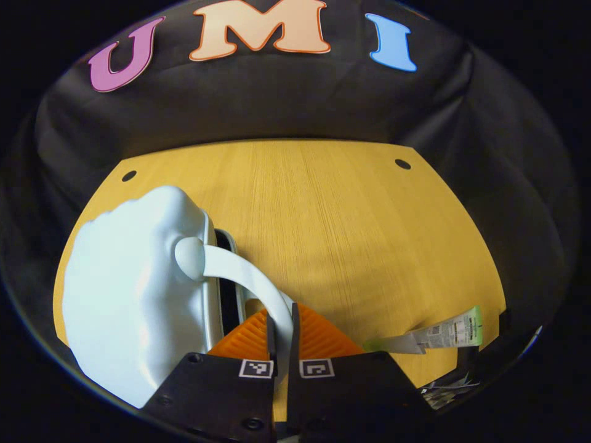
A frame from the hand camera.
Q1. Depth reading at the point at (387, 146)? Answer in centimeters.
A1. 58.9 cm

Q2. Given 23 cm, is the point at (408, 163) nearer the camera than that? Reply YES or NO.
A2. NO

Q3. What's the z-distance of the wooden table near (336, 221) from the camera? Answer in centimeters.
A3. 36.3 cm

Q4. i need the depth for the point at (409, 277)
Answer in centimeters.
A4. 29.4 cm

Q5. Which is farther from the spot the photo was taken from, the point at (265, 150) or the point at (314, 360)?
A5. the point at (265, 150)

